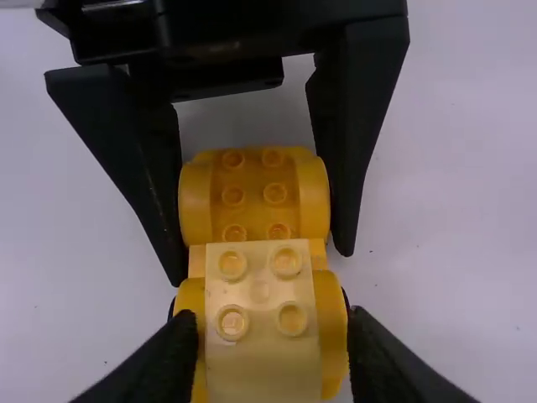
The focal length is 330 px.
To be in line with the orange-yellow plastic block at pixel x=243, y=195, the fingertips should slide 1.0 centimeters left.
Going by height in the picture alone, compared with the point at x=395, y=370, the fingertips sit higher.
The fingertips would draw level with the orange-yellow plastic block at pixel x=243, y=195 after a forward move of 3.2 centimeters.
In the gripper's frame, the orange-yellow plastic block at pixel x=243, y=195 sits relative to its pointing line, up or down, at 2.7 centimeters up.
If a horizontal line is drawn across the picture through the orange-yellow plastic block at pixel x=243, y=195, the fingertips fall below it.
